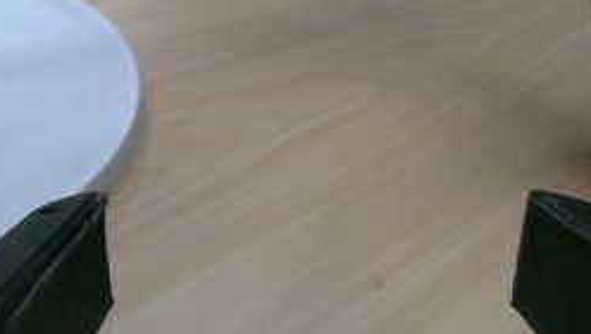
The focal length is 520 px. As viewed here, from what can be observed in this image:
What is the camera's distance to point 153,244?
0.179 meters

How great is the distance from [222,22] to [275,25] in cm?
3.1

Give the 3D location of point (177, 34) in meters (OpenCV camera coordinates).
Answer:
(-0.064, -0.072, 0.280)

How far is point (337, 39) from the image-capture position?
310 millimetres

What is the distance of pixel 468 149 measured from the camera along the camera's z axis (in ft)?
0.843

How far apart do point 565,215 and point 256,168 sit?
0.145 m

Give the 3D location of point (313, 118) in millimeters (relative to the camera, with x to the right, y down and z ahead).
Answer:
(8, -23, 250)

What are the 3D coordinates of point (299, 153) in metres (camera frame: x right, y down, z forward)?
(0.001, -0.006, 0.229)

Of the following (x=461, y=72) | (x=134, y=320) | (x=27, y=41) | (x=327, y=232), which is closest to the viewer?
(x=134, y=320)

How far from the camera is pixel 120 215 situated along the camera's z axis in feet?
0.607

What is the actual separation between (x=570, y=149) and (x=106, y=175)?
229 mm

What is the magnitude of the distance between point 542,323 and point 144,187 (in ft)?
0.486

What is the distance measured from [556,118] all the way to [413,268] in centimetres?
15.4

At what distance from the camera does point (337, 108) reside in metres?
0.259

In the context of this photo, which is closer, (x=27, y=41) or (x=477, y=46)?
(x=27, y=41)

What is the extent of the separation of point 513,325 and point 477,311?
0.013 meters

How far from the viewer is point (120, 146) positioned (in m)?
0.195

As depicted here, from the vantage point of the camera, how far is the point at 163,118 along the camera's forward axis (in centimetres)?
22.8

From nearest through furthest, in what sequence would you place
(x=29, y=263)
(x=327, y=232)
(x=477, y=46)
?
(x=29, y=263)
(x=327, y=232)
(x=477, y=46)

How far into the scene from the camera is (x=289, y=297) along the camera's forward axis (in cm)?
17.5

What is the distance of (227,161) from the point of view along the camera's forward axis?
0.217m

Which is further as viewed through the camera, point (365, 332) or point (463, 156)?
point (463, 156)

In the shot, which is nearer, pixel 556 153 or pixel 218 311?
pixel 218 311
